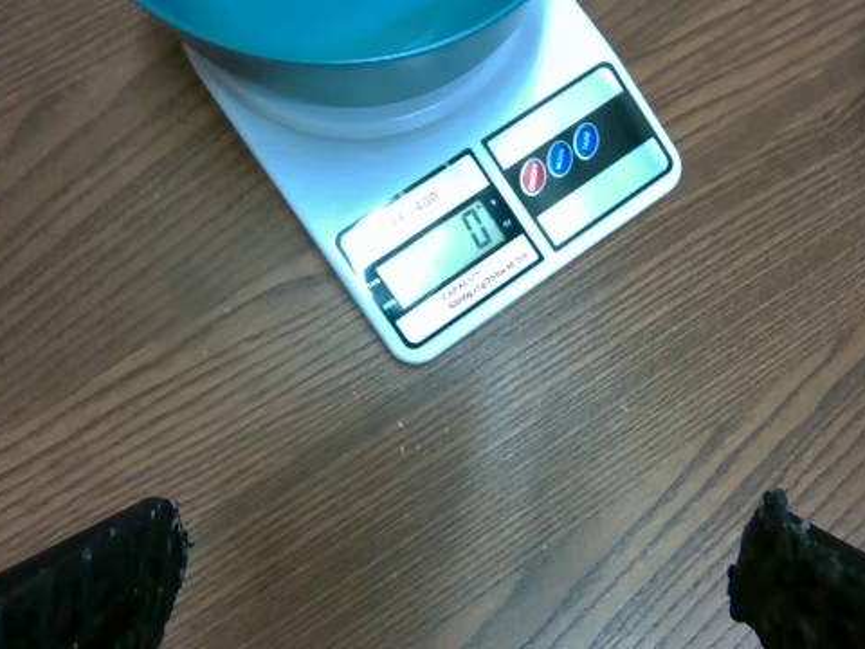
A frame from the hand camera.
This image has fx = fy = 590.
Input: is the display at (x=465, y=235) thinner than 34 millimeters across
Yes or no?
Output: yes
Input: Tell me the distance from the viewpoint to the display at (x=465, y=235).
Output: 240 millimeters
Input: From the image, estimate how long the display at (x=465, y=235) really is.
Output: 51 millimeters
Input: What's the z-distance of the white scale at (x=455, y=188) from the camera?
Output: 239 millimeters
